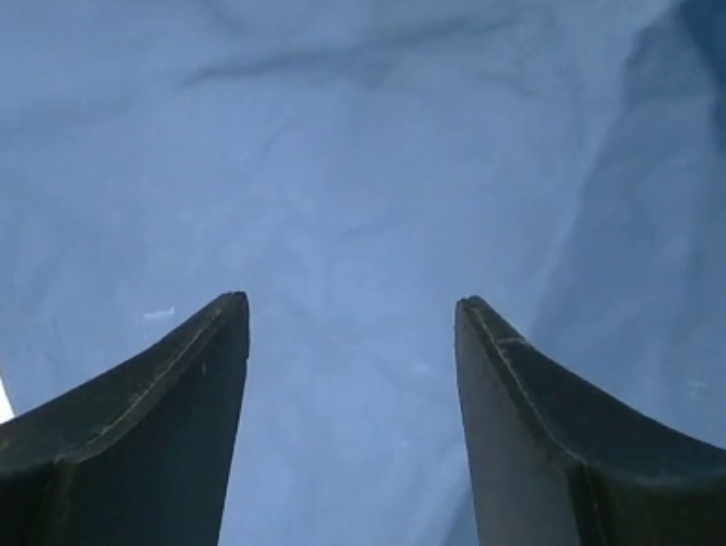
**Question:** Report the depth value at point [647, 372].
**Answer:** Around 12.6 in

**Question:** depth from camera for point [93, 441]
**Answer:** Around 3.1 in

**Question:** is the camera less than 30 in away from point [93, 218]
Reply YES or NO.
**Answer:** YES

**Question:** How much distance lies between point [93, 218] and point [93, 441], point to point?
**Answer:** Around 9.8 in

